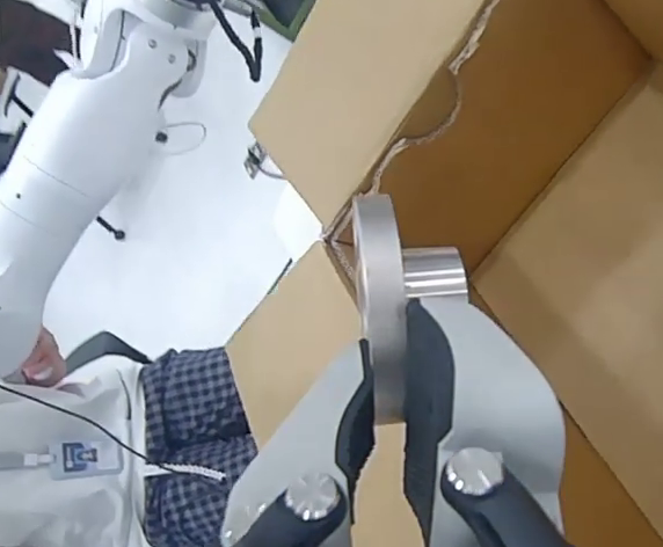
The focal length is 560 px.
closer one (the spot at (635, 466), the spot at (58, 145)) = spot at (635, 466)
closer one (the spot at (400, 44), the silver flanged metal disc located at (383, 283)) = silver flanged metal disc located at (383, 283)
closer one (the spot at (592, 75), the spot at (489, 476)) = spot at (489, 476)
